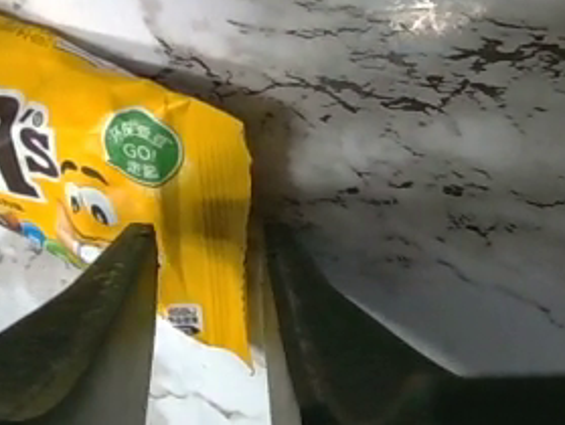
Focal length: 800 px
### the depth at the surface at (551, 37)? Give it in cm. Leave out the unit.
9.8

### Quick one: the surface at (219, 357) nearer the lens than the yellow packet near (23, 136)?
nope

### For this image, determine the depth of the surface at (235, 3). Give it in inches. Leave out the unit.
5.1

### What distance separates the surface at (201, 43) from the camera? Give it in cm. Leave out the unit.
14.0

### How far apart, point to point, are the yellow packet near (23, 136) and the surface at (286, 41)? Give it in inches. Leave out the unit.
2.5

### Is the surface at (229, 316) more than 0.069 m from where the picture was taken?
yep

